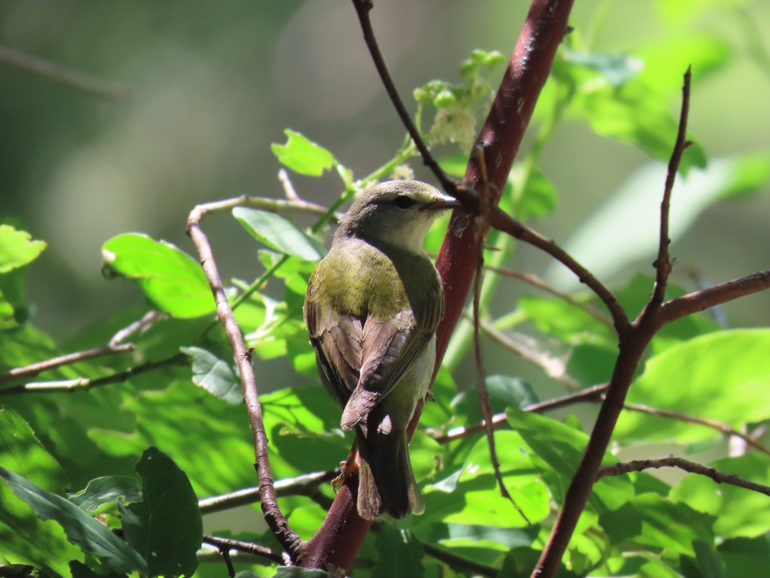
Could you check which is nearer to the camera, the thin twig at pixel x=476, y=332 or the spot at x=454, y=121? The thin twig at pixel x=476, y=332
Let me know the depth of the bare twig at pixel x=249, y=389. Approx. 13.3 inches
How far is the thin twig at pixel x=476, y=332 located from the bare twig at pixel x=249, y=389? Approx. 3.0 inches
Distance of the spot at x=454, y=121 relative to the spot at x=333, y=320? Approx. 3.5 inches
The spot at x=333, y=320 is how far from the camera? Approx. 17.8 inches
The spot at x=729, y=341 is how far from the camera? Approx. 16.1 inches
